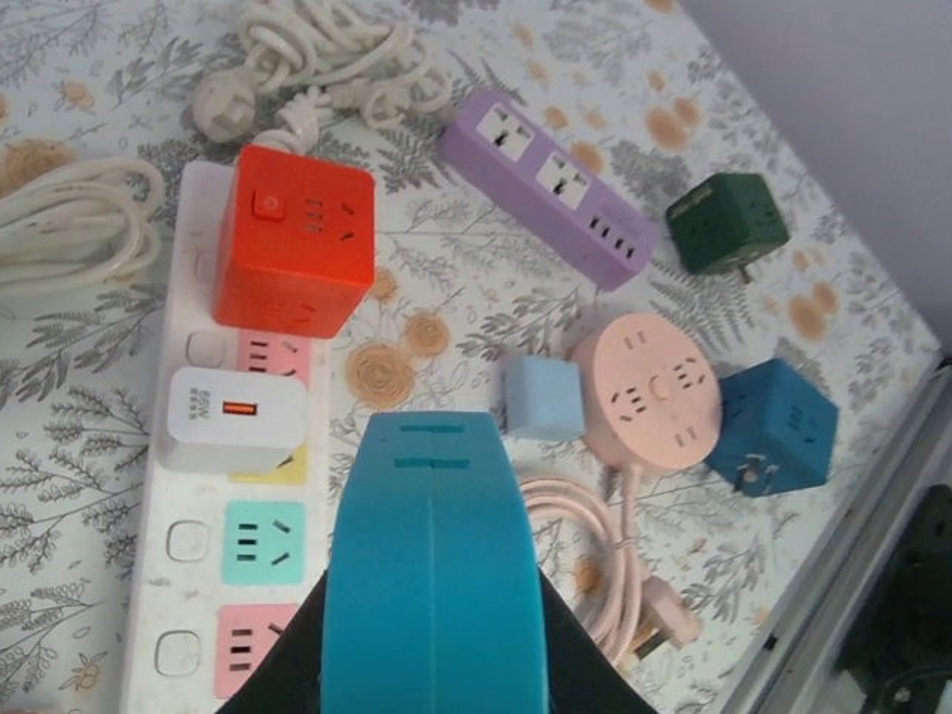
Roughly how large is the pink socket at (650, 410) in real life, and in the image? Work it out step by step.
Actual span ≈ 10.2 cm
Edges: (636, 313), (660, 475)
Apparent span = √((660 - 636)² + (475 - 313)²) = 164 px
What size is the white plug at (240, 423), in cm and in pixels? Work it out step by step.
Actual span ≈ 4.9 cm
Edges: (167, 417), (304, 430)
Apparent span = √((304 - 167)² + (430 - 417)²) = 138 px
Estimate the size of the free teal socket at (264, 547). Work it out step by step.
Actual span ≈ 3.4 cm
Edges: (264, 502), (264, 583)
Apparent span = 583 - 502 = 81 px
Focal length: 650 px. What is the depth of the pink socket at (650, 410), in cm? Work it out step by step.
Distance from the camera = focal length · actual span / apparent span = 650 · 10.2 / 164 = 40.4 cm
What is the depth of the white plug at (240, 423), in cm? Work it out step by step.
Distance from the camera = focal length · actual span / apparent span = 650 · 4.9 / 138 = 23.1 cm
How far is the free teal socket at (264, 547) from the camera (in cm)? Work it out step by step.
Distance from the camera = focal length · actual span / apparent span = 650 · 3.4 / 81 = 27.3 cm
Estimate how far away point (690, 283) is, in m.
0.488
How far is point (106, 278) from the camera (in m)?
0.314
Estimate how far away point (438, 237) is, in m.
0.406
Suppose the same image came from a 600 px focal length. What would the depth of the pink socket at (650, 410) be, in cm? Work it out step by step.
Distance from the camera = focal length · actual span / apparent span = 600 · 10.2 / 164 = 37.3 cm
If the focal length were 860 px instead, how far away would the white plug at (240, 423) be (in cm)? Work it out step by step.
Distance from the camera = focal length · actual span / apparent span = 860 · 4.9 / 138 = 30.5 cm
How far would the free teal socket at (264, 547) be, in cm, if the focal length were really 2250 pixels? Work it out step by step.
Distance from the camera = focal length · actual span / apparent span = 2250 · 3.4 / 81 = 94.4 cm
